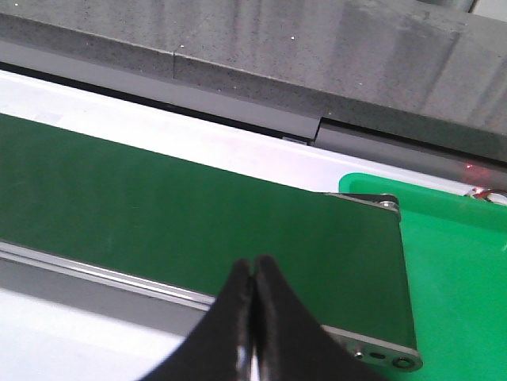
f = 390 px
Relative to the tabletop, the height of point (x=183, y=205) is 6.5 centimeters.
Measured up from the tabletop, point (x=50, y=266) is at 5.4 centimeters.
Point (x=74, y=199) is 6.5 centimeters above the tabletop.
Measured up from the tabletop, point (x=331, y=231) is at 6.6 centimeters.
